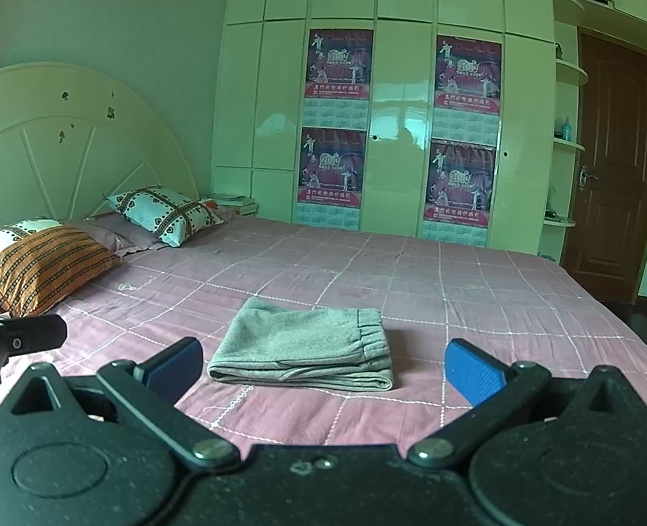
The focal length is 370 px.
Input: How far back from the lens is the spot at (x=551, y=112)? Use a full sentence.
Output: Relative to the camera, the spot at (x=551, y=112) sits at a depth of 176.3 cm.
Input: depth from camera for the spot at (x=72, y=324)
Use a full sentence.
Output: Seen from the camera, the spot at (x=72, y=324) lies at a depth of 66.2 cm.
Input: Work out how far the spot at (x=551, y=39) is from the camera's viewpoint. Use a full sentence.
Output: Measured from the camera, the spot at (x=551, y=39) is 161.9 cm away.
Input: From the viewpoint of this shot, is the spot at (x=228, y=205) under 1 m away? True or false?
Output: False
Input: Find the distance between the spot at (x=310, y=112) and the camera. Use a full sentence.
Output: In camera coordinates, the spot at (x=310, y=112) has a depth of 210.3 cm.
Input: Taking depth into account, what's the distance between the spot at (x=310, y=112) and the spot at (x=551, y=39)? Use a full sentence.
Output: The estimated distance from the spot at (x=551, y=39) to the spot at (x=310, y=112) is 155.7 cm.
